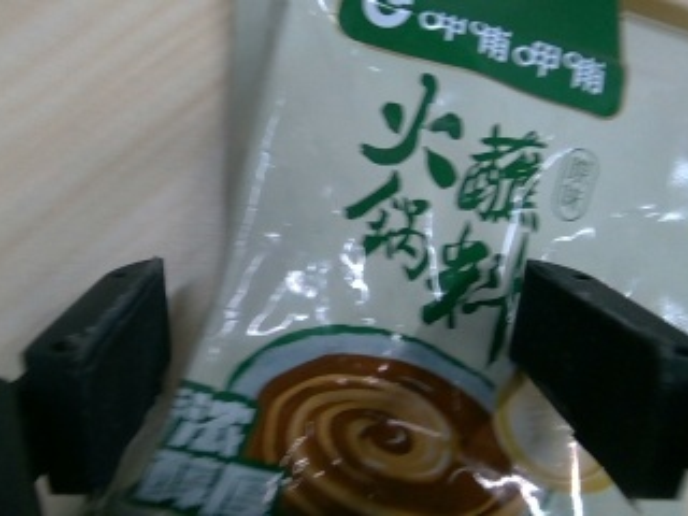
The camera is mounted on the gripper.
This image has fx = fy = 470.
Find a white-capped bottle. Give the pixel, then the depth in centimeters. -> I can't spot any white-capped bottle.
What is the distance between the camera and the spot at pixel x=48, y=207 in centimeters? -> About 10.6 cm from the camera.
